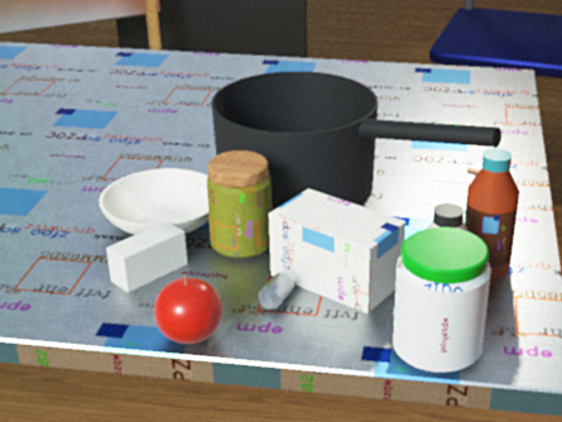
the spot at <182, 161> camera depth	122.3 cm
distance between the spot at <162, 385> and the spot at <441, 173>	89.9 cm
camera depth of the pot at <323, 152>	102.8 cm
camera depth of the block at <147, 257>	95.0 cm
